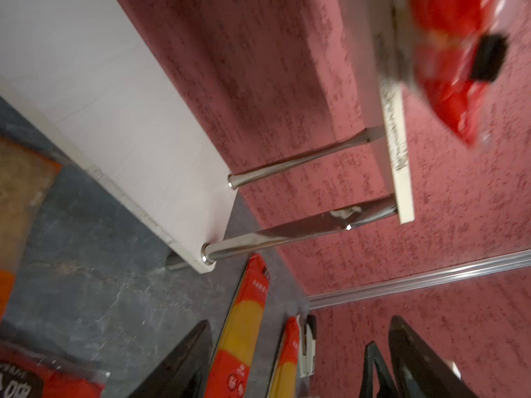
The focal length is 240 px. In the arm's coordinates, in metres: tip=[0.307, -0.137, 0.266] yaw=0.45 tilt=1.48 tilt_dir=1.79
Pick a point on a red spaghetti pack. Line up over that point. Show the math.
Red spaghetti pack: pixel (461, 15)
Going straight down, the gripper lands: left of the image
Offset right in the image ~ -0.061 m (measured parallel to the ground, though from here the point appears right of the landing spot)
Offset up in the image ~ 0.074 m
Image right, in the arm's axes = (cos(yaw), sin(yaw)) = (cos(0.45), sin(0.45)) = (0.900, 0.435)
Image up, in the arm's axes = (-sin(yaw), cos(yaw)) = (-0.435, 0.900)
Move = offset right * image right + offset up * image up = -0.061 * (0.900, 0.435) + 0.074 * (-0.435, 0.900) = (-0.087, 0.040) m
Target = tip + move = (0.307, -0.137) + (-0.087, 0.040) = (0.220, -0.097) m
Distance to move = sqrt((-0.087)**2 + 0.040**2) = 0.096 m
Lined up already (within 0.02 m)? 0.096 >= 0.02, so no
